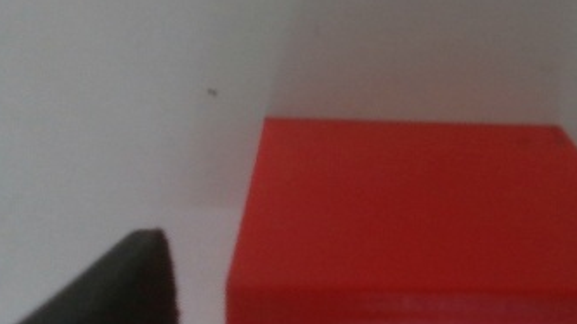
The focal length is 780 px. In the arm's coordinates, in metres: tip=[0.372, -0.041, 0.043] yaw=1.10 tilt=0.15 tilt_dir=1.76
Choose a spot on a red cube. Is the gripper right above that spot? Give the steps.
Red cube: pixel (449, 271)
Where the gripper would land: (408, 287)
Offset right in the picture ≈ 0.002 m
Offset up in the picture ≈ 0.013 m
Picture right, in the arm's axes = (cos(yaw), sin(yaw)) = (cos(1.10), sin(1.10)) = (0.454, 0.891)
Picture up, in the arm's axes = (-sin(yaw), cos(yaw)) = (-0.891, 0.454)
Move = offset right · picture right + offset up · picture up = 0.002 · (0.454, 0.891) + 0.013 · (-0.891, 0.454) = (-0.011, 0.008) m
Goal = tip + move = (0.372, -0.041) + (-0.011, 0.008) = (0.361, -0.033) m
Distance to move = √((-0.011)² + 0.008²) = 0.014 m
Lined up (within 0.02 m)? 0.014 < 0.02, so yes
